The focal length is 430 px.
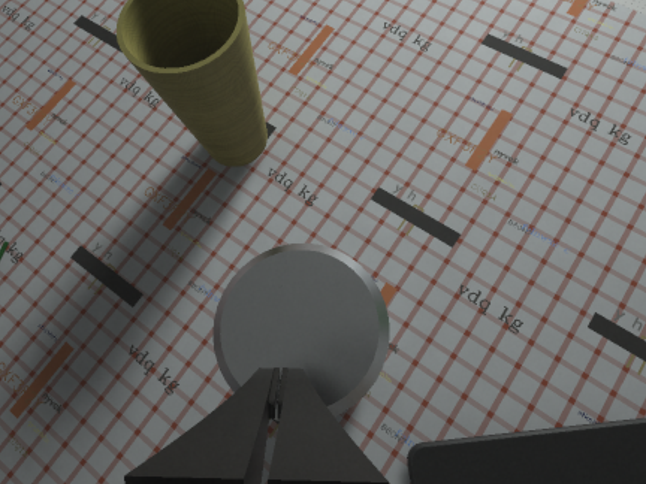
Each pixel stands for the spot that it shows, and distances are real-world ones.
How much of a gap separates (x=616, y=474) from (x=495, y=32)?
30.5 centimetres

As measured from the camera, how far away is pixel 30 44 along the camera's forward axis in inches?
14.38

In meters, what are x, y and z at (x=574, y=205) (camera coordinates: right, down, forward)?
(0.166, -0.024, 0.289)

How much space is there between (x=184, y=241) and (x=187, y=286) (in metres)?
0.03

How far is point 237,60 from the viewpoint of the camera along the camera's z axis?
0.22 meters

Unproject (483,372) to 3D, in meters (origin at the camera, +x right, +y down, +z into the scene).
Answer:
(0.096, 0.079, 0.260)

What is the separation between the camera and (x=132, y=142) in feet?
1.07

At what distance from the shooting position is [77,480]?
25.4 centimetres

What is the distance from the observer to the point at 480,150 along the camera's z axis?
0.30 meters

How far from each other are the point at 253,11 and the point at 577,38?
25.6 centimetres

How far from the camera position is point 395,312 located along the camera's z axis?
0.27 m

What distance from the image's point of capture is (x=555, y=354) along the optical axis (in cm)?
26.1

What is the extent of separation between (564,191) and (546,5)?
0.523 feet

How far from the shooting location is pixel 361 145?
0.31 metres
